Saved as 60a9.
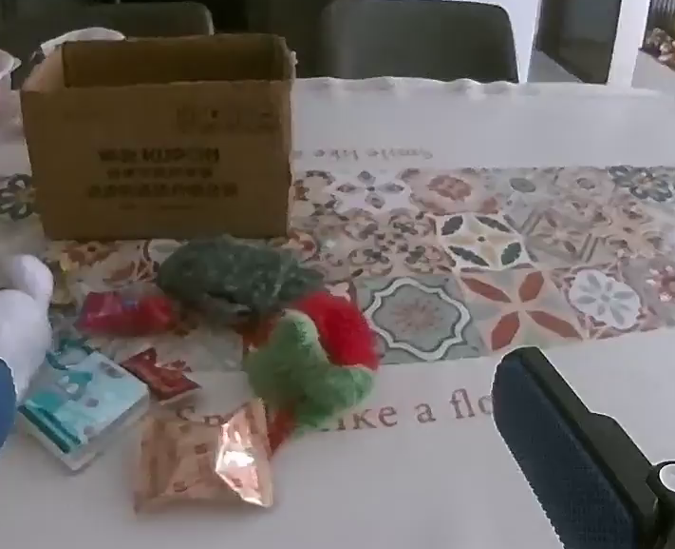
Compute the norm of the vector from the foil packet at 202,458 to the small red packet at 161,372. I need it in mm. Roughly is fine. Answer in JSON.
{"answer_mm": 86}
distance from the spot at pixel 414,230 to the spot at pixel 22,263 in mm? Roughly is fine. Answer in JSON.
{"answer_mm": 354}
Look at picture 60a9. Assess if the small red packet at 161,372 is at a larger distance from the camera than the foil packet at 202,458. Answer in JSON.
{"answer": true}
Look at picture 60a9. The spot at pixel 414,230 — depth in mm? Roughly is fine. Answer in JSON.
{"answer_mm": 564}
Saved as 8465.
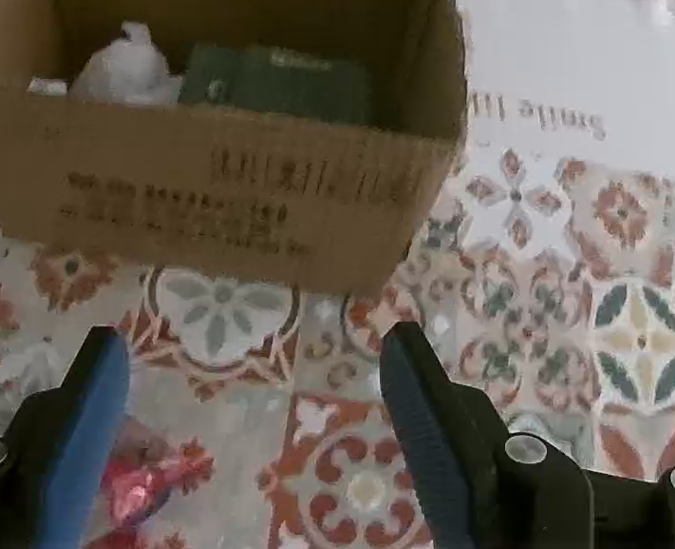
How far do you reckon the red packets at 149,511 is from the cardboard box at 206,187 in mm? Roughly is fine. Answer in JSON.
{"answer_mm": 158}
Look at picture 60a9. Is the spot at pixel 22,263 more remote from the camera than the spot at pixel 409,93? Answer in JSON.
{"answer": false}
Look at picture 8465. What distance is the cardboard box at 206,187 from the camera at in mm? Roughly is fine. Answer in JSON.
{"answer_mm": 243}
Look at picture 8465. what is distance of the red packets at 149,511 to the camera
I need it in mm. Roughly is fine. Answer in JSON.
{"answer_mm": 258}
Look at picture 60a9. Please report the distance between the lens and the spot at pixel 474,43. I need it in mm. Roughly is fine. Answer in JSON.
{"answer_mm": 961}
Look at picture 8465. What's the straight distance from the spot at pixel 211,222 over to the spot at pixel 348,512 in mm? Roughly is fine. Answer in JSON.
{"answer_mm": 164}
